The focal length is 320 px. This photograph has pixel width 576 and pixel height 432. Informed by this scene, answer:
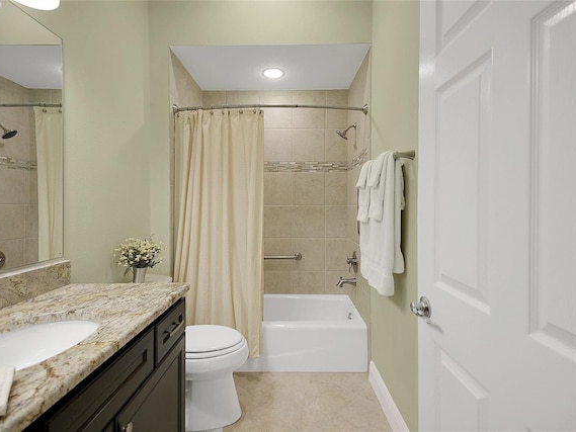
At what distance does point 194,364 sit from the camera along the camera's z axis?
1.64 m

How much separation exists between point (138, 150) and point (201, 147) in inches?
16.4

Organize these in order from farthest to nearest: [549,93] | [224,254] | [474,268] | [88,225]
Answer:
[224,254] > [88,225] > [474,268] > [549,93]

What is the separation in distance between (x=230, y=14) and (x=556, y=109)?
2356 mm

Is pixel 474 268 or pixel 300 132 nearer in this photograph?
pixel 474 268

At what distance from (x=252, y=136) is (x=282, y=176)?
85 centimetres

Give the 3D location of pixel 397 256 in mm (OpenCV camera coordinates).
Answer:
(553, 204, 1581)

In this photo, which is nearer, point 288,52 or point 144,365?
point 144,365

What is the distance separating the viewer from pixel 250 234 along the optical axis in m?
2.27

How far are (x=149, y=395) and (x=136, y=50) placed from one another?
208 cm

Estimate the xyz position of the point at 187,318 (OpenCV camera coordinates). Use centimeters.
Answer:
(-72, 74, 230)

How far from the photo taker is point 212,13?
7.57 ft

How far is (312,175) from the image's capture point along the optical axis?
3.07m

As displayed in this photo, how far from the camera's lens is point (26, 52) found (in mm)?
1306

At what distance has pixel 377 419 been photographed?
5.88ft

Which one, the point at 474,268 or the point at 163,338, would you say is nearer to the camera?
the point at 474,268

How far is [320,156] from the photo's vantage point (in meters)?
3.07

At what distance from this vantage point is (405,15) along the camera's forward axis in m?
1.59

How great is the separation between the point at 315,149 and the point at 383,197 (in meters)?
1.57

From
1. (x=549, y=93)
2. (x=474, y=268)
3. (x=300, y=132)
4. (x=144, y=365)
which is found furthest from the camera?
(x=300, y=132)

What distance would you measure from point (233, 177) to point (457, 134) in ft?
5.62

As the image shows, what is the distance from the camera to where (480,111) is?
719 mm

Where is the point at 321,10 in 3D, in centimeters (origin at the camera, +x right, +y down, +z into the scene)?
(24, -148, 228)
